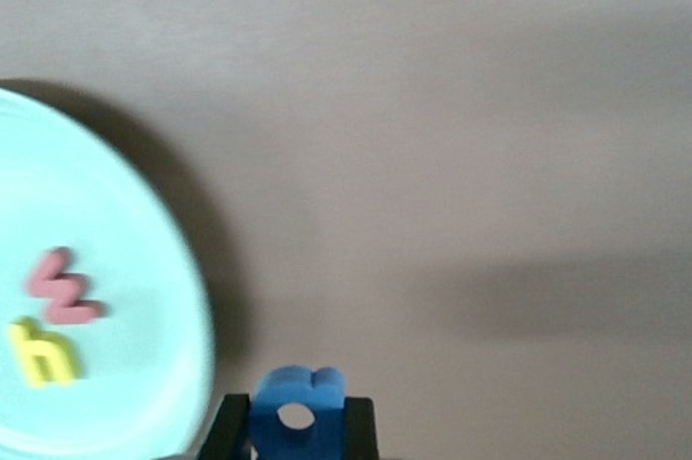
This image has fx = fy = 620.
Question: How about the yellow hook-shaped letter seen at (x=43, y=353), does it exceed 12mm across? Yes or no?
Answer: yes

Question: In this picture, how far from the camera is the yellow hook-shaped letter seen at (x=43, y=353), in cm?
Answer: 27.9cm

